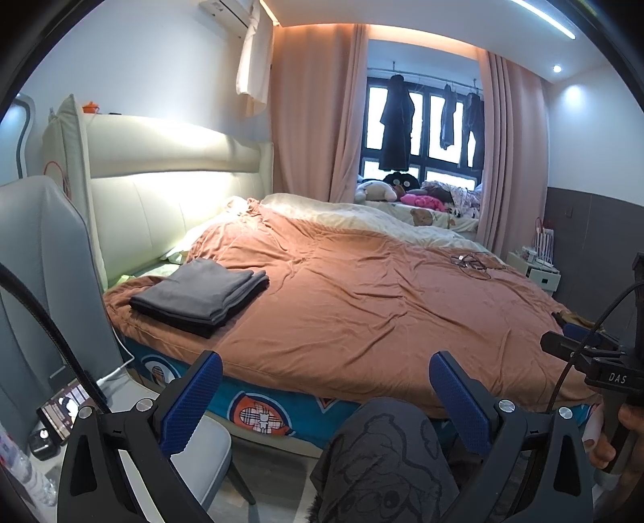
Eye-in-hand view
Query: How far away does pixel (485,299) sit from the point where this was shot in mm? Answer in JSON.
Result: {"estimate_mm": 780}
Query: I'm trying to figure out if pixel (284,376) or pixel (135,223) is closer to the camera. Which? Answer in JSON.
Result: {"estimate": "pixel (284,376)"}
Query: Find the depth of pixel (148,215). Answer in mm. Answer in JSON.
Result: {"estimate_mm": 756}
Query: Could you estimate how far pixel (461,414) is from the camera in mm? Answer in JSON.
Result: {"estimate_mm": 86}
Query: How far does the camera sit from pixel (502,272) in mm? Answer in JSON.
Result: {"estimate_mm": 1085}
Query: What's the distance from my viewpoint to pixel (326,231) in mm? Answer in JSON.
Result: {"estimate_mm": 1348}
Query: how far apart pixel (284,376) and pixel (326,231)
Answer in mm. Answer in JSON.
Result: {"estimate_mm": 1019}
